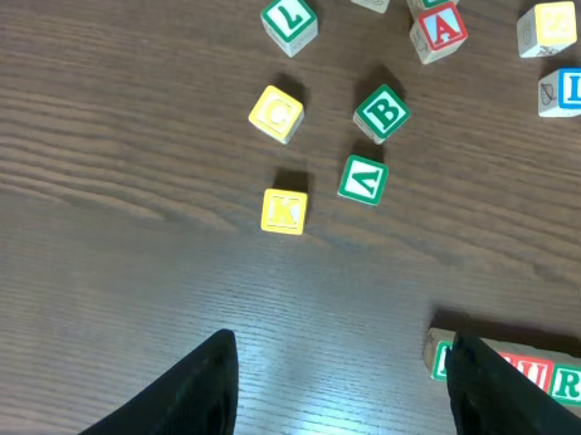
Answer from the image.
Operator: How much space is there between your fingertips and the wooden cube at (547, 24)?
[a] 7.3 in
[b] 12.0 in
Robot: [b] 12.0 in
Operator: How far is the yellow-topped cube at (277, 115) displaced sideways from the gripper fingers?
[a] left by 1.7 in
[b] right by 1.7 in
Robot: [a] left by 1.7 in
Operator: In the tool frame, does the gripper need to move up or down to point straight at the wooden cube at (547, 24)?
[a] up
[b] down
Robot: [a] up
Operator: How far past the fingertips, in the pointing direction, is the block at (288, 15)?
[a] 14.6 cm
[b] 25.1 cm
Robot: [b] 25.1 cm
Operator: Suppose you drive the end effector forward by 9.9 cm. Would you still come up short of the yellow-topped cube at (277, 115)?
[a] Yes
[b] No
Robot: [a] Yes
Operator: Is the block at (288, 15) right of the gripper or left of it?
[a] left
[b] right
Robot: [a] left
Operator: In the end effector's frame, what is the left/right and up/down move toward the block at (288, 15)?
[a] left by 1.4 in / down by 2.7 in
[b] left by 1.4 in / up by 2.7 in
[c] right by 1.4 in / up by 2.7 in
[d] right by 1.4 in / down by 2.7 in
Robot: [b] left by 1.4 in / up by 2.7 in
